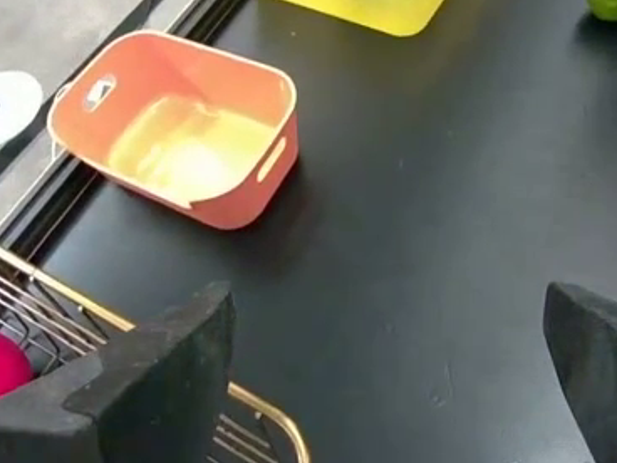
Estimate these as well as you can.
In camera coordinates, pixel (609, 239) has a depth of 0.31 metres.
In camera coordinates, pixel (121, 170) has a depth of 0.40 metres.
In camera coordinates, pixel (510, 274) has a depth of 0.32 metres.
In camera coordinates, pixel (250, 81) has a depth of 0.36 metres.
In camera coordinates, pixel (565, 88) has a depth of 0.37 metres.
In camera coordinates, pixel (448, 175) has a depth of 0.36 metres.
